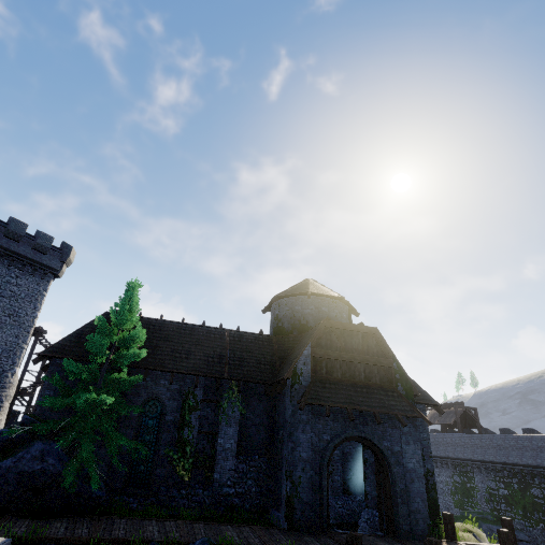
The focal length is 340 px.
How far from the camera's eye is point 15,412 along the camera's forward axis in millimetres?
33514

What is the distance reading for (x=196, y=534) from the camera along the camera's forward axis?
480 inches

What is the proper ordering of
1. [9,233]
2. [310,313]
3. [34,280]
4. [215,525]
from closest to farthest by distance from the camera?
1. [215,525]
2. [310,313]
3. [9,233]
4. [34,280]

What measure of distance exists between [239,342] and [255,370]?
2.19 meters

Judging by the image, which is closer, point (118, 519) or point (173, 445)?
point (118, 519)

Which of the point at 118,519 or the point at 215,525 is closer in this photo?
the point at 118,519

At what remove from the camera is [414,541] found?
50.4 ft

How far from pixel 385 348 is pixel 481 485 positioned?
110ft

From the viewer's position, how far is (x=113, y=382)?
1504cm

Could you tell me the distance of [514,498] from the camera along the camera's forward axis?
3700 cm

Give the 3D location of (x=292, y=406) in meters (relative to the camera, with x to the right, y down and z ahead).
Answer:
(0.87, 6.21, 16.34)

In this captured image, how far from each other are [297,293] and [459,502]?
125 feet

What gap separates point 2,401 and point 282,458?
24.3 metres

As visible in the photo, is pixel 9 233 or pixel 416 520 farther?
pixel 9 233

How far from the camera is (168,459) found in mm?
16498

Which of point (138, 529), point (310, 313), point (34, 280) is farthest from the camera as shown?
point (34, 280)

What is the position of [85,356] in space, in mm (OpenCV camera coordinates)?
(-9628, 4319, 17087)

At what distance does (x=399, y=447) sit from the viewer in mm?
16977

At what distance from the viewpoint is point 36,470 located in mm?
12131

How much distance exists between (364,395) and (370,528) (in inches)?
259

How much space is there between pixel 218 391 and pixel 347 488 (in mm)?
12038

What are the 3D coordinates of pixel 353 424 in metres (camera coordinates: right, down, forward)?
(3.69, 7.09, 16.84)

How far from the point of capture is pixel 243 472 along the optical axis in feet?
56.7
